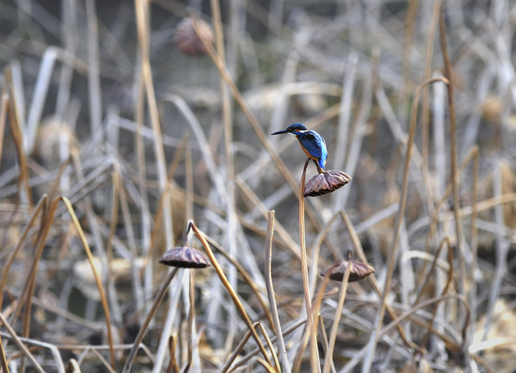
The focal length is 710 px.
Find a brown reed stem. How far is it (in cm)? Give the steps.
Position in the image: (229, 290)
Edges: (191, 221), (271, 364)
Size in pixels = √((271 − 191)² + (364 − 221)²) = 164 px
True size ≈ 33.2 cm
Depth = focal length × true size ÷ size in pixels = 710 × 33.2 ÷ 164 = 143.7 cm
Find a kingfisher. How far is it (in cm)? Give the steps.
Position in the image: (309, 143)
Edges: (291, 124), (326, 162)
Size in pixels = √((326 − 291)² + (162 − 124)²) = 52 px
True size ≈ 9.2 cm
Depth = focal length × true size ÷ size in pixels = 710 × 9.2 ÷ 52 = 125.6 cm
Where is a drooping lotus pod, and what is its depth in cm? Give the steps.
Position in the image: (326, 183)
Edges: (304, 191), (349, 175)
Size in pixels = √((349 − 304)² + (191 − 175)²) = 48 px
True size ≈ 8.0 cm
Depth = focal length × true size ÷ size in pixels = 710 × 8.0 ÷ 48 = 118.3 cm
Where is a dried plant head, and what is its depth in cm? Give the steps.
Position in the image: (354, 270)
Edges: (320, 274), (374, 268)
Size in pixels = √((374 − 320)² + (274 − 268)²) = 54 px
True size ≈ 10.7 cm
Depth = focal length × true size ÷ size in pixels = 710 × 10.7 ÷ 54 = 140.7 cm
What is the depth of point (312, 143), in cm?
127.3
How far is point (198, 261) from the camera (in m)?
1.344
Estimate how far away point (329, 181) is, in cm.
121.2
